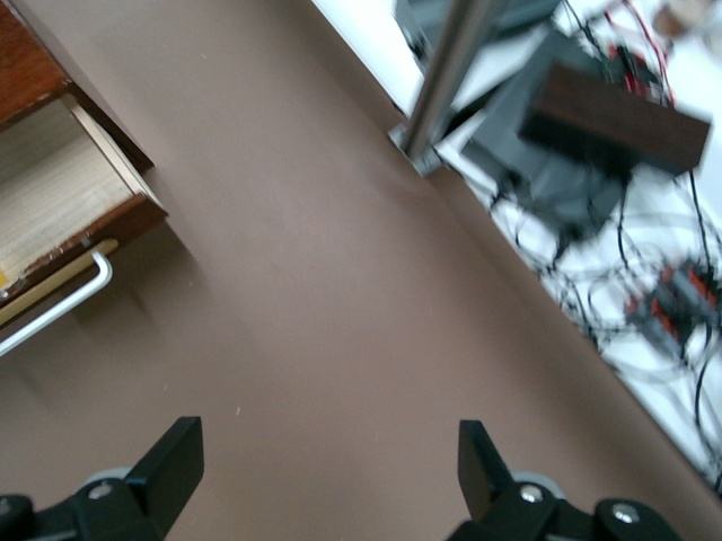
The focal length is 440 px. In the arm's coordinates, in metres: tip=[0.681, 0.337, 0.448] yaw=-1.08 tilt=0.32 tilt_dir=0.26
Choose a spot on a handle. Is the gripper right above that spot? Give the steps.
Handle: at (102, 281)
Spot straight below the gripper: (329, 378)
Offset right in the image ≈ -0.241 m
Offset up in the image ≈ 0.111 m
Image right, in the arm's axes = (cos(yaw), sin(yaw)) = (cos(-1.08), sin(-1.08)) = (0.471, -0.882)
Image up, in the arm's axes = (-sin(yaw), cos(yaw)) = (0.882, 0.471)
Move = offset right × image right + offset up × image up = -0.241 × (0.471, -0.882) + 0.111 × (0.882, 0.471) = (-0.016, 0.265) m
New position = tip + move = (0.681, 0.337) + (-0.016, 0.265) = (0.665, 0.602) m
Length of the move = √((-0.016)² + 0.265²) = 0.265 m
Lined up (within 0.02 m)? 0.265 ≥ 0.02, so no
